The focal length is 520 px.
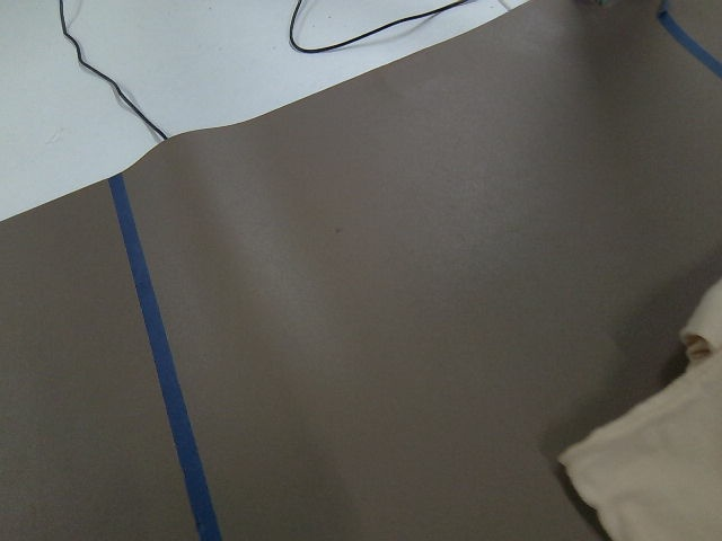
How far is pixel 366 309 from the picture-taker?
11.57 inches

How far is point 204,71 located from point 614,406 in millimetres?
511

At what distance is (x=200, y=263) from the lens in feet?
1.054

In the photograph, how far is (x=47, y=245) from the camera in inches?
13.42

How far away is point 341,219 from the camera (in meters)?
0.325

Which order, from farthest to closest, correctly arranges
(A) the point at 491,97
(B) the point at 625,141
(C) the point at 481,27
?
(C) the point at 481,27, (A) the point at 491,97, (B) the point at 625,141

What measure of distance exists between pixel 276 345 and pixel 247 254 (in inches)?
2.54

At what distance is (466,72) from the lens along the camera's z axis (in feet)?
1.226

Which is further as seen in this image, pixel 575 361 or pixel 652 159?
pixel 652 159

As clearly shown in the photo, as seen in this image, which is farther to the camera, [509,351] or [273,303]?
[273,303]

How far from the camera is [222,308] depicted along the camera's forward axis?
304 millimetres

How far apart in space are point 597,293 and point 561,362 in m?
0.046

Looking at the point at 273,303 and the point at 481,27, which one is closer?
the point at 273,303

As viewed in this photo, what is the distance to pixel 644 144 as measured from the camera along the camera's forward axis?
32.6 cm

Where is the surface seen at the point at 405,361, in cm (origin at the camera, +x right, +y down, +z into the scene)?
(2.3, 4.6, 27.7)

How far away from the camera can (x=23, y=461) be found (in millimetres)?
274

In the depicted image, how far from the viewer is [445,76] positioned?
37.4 centimetres

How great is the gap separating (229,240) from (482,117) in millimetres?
185

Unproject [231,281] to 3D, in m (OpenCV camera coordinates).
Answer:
(-0.077, 0.005, 0.313)

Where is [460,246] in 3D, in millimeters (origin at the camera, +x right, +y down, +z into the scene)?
(58, -16, 307)

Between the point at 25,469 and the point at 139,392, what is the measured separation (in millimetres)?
67

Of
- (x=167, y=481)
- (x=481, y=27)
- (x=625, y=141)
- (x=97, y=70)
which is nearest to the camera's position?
(x=167, y=481)

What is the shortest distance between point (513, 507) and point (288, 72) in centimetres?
46.8
